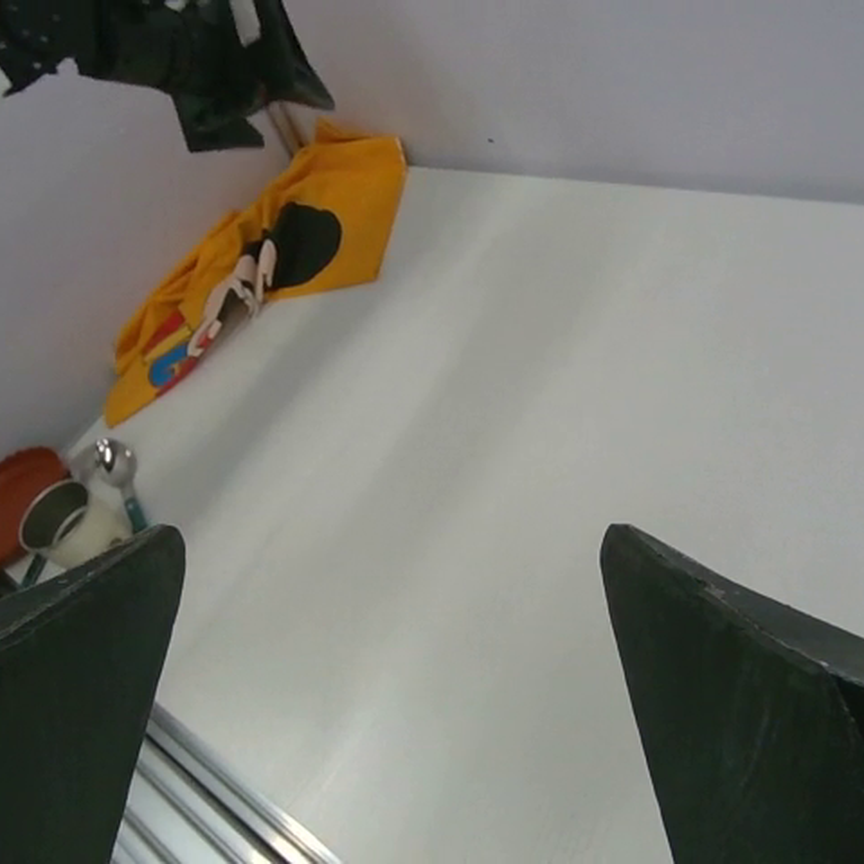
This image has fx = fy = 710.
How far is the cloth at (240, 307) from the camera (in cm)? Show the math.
True size ~ 49.3 cm
Edges: (133, 415), (400, 147)
Apparent size = sqrt((400 - 133)**2 + (415 - 147)**2) = 378 px
Depth = focal length * true size / apparent size = 710 * 49.3 / 378 = 92.6 cm
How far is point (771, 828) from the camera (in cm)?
7.8
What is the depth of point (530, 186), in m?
0.84
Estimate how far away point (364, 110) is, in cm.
93.9
